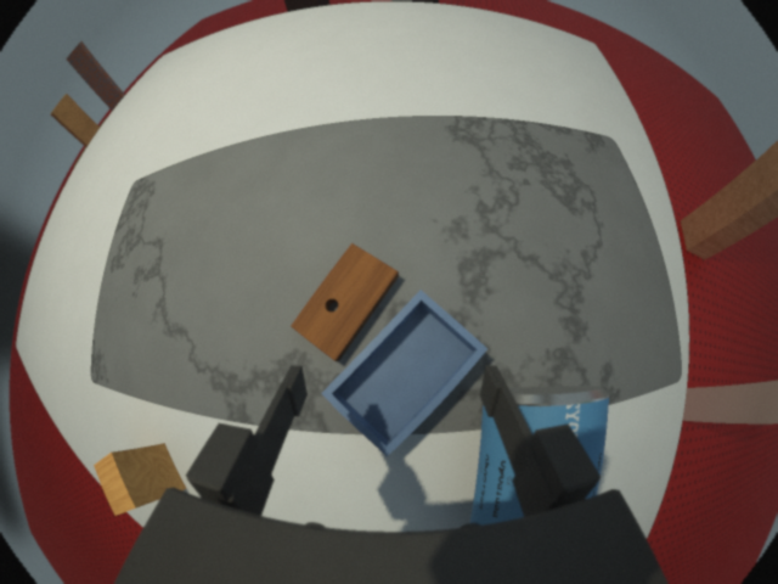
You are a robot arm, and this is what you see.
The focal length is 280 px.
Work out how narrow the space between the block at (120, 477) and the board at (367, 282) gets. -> 17.7 centimeters.
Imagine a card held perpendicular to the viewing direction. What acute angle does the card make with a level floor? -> 16°.
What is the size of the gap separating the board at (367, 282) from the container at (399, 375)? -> 1.0 centimeters.
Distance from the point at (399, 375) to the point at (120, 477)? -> 23.1 centimeters.
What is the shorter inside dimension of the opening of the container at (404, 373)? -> 4.6 centimeters.
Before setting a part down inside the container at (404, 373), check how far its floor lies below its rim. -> 1.5 centimeters.
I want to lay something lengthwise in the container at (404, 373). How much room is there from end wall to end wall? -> 8.0 centimeters.
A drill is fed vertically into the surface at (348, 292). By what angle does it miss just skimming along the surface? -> 90°.
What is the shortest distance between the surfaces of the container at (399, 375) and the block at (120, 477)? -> 17.5 centimeters.
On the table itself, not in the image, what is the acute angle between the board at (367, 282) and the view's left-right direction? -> 55°.
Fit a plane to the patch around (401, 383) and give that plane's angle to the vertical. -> 90°.
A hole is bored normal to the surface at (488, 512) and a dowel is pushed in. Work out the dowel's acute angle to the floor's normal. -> 66°.
